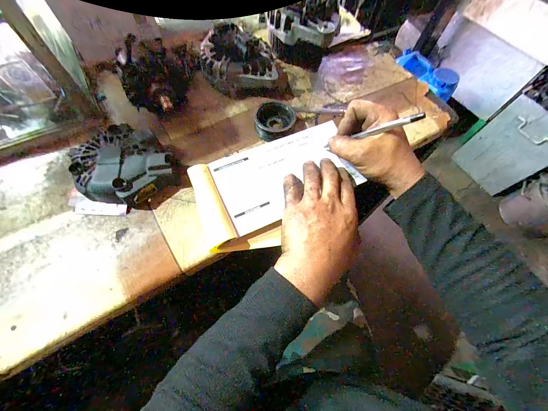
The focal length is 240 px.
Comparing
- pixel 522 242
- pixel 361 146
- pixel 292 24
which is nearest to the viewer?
pixel 361 146

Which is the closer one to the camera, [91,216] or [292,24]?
[91,216]

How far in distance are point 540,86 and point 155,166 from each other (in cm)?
160.3

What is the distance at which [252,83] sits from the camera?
388 mm

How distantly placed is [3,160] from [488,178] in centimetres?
182.2

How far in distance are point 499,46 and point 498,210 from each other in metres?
0.799

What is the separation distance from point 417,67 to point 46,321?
1.560m

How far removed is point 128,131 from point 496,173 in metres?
1.653

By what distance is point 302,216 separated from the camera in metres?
0.279

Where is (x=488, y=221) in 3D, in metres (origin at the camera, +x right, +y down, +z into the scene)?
(1.205, 0.091, 1.349)

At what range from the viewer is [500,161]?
121.9 centimetres

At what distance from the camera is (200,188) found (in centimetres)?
30.8

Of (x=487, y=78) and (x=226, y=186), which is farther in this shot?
(x=487, y=78)

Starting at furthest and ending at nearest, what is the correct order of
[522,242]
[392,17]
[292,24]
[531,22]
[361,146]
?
[392,17], [522,242], [531,22], [292,24], [361,146]

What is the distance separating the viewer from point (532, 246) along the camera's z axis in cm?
117.4

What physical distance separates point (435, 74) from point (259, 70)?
119.7 centimetres

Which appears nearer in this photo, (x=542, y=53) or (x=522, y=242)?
(x=542, y=53)

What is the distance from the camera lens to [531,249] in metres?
1.180

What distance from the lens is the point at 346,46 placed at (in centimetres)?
48.7

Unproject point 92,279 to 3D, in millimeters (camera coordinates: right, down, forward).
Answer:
(-210, 86, 278)

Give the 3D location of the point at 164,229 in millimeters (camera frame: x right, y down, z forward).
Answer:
(-139, 31, 306)

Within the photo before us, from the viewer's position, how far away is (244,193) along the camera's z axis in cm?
32.4

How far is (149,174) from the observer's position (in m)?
0.303
